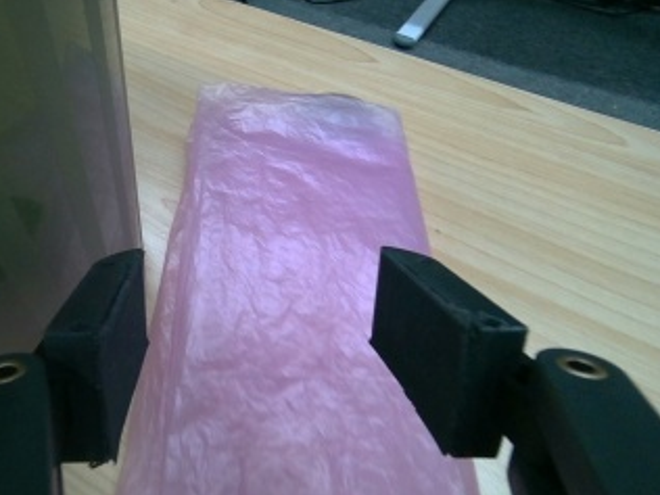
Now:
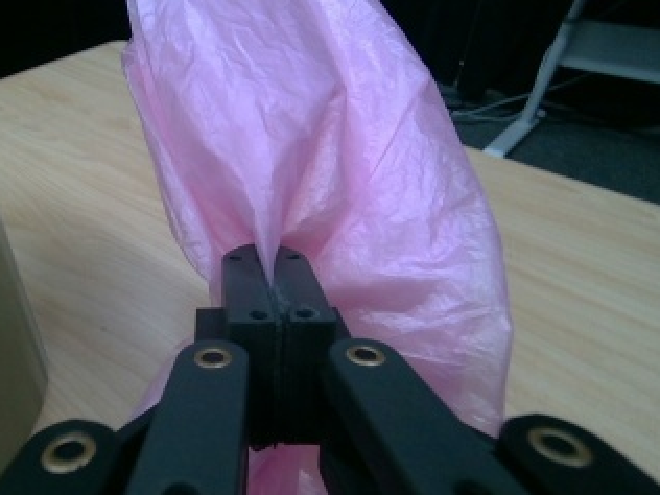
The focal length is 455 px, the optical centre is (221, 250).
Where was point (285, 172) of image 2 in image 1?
out of view
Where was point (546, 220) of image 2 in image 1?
[482, 161]
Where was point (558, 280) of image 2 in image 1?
[502, 269]
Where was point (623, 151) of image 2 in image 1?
[539, 18]
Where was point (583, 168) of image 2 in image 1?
[501, 40]
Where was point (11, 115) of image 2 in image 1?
out of view
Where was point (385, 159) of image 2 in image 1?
out of view
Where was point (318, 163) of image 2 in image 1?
out of view
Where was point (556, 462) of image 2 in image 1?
on the gripper
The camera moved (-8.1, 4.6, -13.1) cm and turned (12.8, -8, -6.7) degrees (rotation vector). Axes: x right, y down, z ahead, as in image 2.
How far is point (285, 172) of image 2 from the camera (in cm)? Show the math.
Match in image 1: out of view, so can't triangulate
Depth: about 11.5 cm
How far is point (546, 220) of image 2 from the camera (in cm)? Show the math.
Match in image 1: (482, 161)
Lens distortion: small
Corrected for the turn = (482, 161) rotated by (-12.8, 8, 6.7) degrees = (574, 298)
Shift in y = 298 - 220 = 78 px
Pixels from centre = 298 - 250 = 48 px
Depth = (focal length * move down - pixels from centre * move ahead) / shift = (455 * 4.6 - 48 * (-13.1)) / 78 = (2093 - (-628.8)) / 78 = 2721.8 / 78 = 34.9 cm
